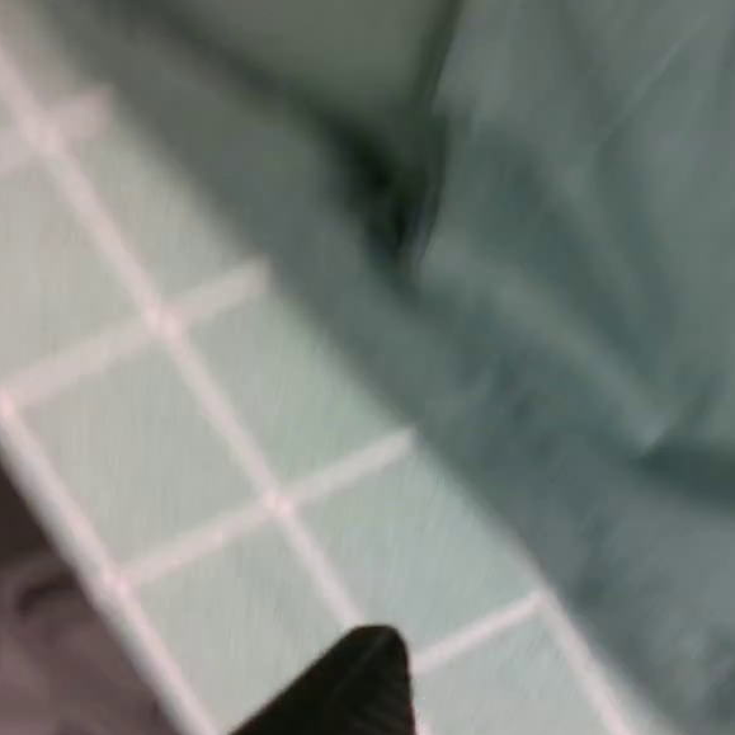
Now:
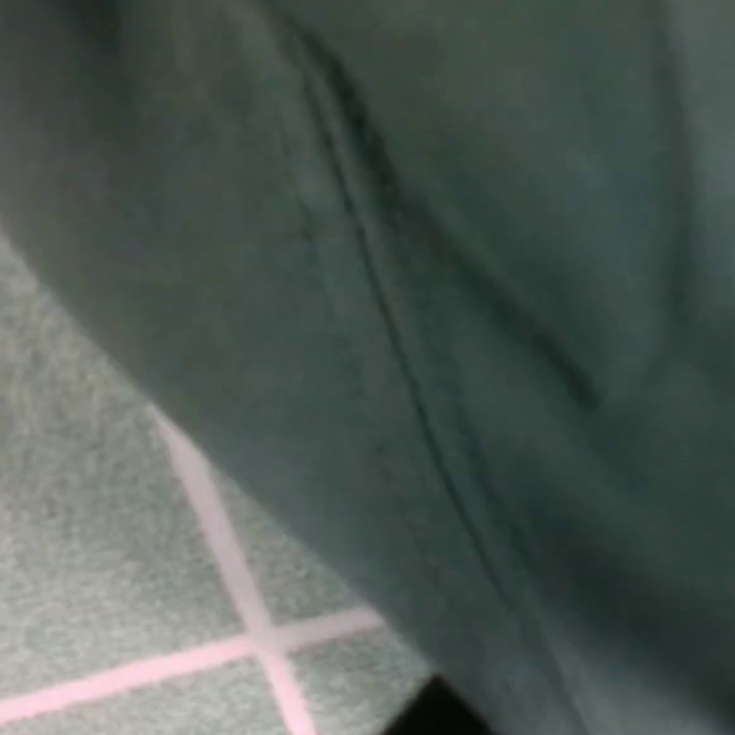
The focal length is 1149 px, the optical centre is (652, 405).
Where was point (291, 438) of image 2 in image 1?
[530, 498]
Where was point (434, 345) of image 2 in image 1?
[577, 443]
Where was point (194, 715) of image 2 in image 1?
[511, 650]
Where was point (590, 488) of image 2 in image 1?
[652, 489]
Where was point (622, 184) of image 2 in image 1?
[632, 365]
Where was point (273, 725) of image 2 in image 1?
[545, 648]
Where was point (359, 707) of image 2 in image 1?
[581, 631]
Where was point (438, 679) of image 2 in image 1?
on the gripper
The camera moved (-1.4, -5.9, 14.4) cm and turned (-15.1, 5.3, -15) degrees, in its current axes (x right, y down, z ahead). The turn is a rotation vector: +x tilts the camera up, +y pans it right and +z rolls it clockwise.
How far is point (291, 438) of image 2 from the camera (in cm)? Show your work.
Match in image 1: (530, 498)
Lens distortion: small
Without the rotation = (530, 498) rotated by (15.1, -5.3, 15) degrees = (438, 144)
Parallax in y = 144 - 438 = -294 px
Pixels from centre = 144 - 405 = -261 px
Depth = (focal length · move down - pixels from centre · move ahead) / parallax = (1149 · (-5.9) - (-261) · 14.4) / (-294) = (-6779.1 - (-3758.4)) / (-294) = -3020.7 / (-294) = 10.3 cm
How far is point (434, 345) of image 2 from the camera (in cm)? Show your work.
Match in image 1: (577, 443)
Lens distortion: small
Without the rotation = (577, 443) rotated by (15.1, -5.3, 15) degrees = (499, 101)
Parallax in y = 101 - 345 = -244 px
Pixels from centre = 101 - 405 = -304 px
Depth = (focal length · move down - pixels from centre · move ahead) / parallax = (1149 · (-5.9) - (-304) · 14.4) / (-244) = (-6779.1 - (-4377.6)) / (-244) = -2401.5 / (-244) = 9.8 cm
